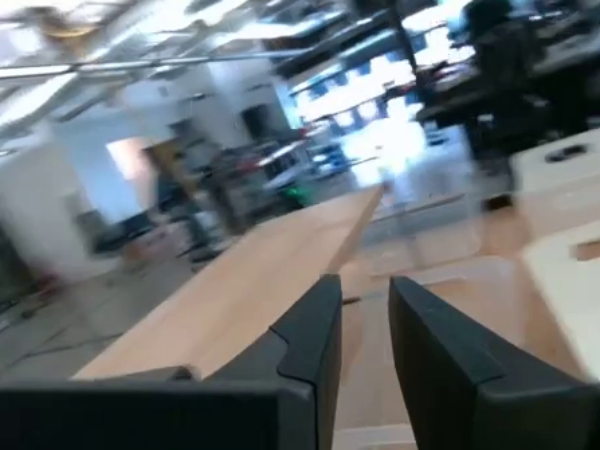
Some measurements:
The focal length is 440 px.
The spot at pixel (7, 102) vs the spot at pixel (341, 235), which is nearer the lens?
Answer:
Looking at the spot at pixel (7, 102) and the spot at pixel (341, 235), what sits nearer the lens is the spot at pixel (341, 235).
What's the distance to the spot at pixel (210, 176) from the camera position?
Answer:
The distance from the camera to the spot at pixel (210, 176) is 4.38 meters.
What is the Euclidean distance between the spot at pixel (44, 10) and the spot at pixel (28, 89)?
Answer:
Measured point to point, the spot at pixel (44, 10) and the spot at pixel (28, 89) are 0.75 meters apart.
